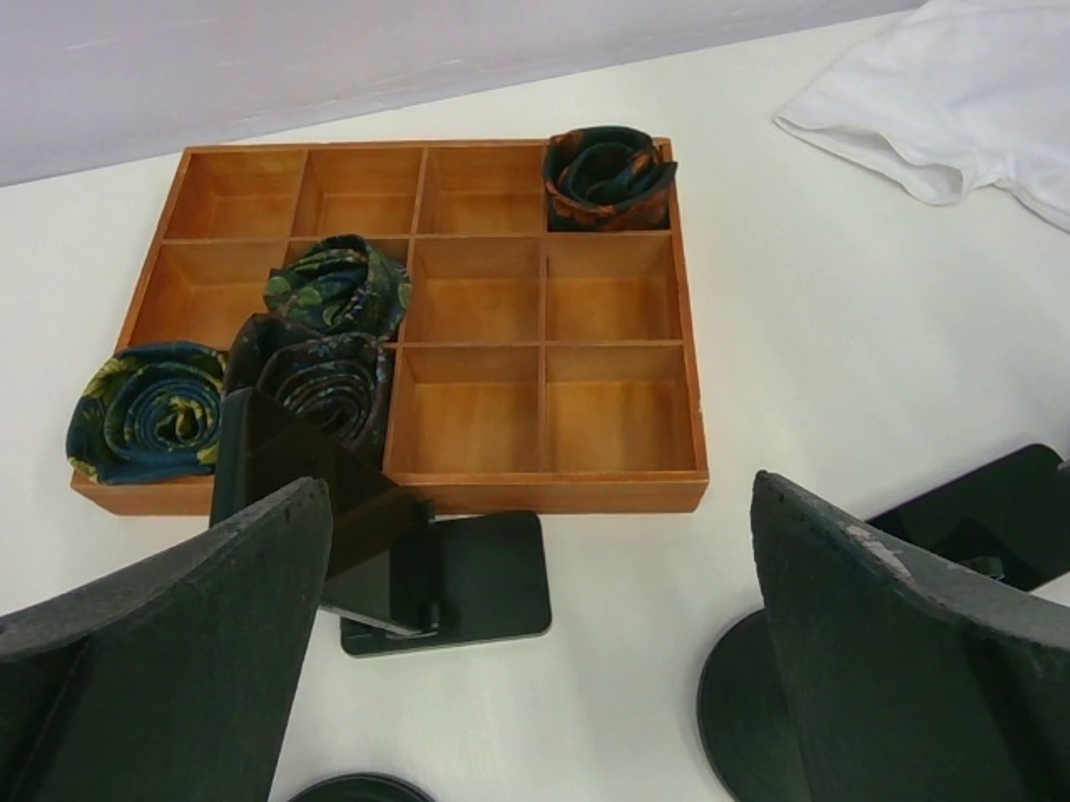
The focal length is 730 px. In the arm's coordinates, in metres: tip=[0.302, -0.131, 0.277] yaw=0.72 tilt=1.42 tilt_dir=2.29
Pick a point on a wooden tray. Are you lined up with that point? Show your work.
Wooden tray: pixel (544, 408)
Spot straight below the gripper: (556, 697)
Gap right in the picture ~ -0.004 m
Gap up in the picture ~ 0.143 m
Picture right, in the arm's axes = (cos(yaw), sin(yaw)) = (cos(0.72), sin(0.72)) = (0.752, 0.659)
Picture up, in the arm's axes = (-sin(yaw), cos(yaw)) = (-0.659, 0.752)
Move = gap right * picture right + gap up * picture up = -0.004 * (0.752, 0.659) + 0.143 * (-0.659, 0.752) = (-0.097, 0.105) m
Target = tip + move = (0.302, -0.131) + (-0.097, 0.105) = (0.205, -0.026) m
Length of the move = sqrt((-0.097)**2 + 0.105**2) = 0.143 m
Lined up (within 0.02 m)? 0.143 >= 0.02, so no
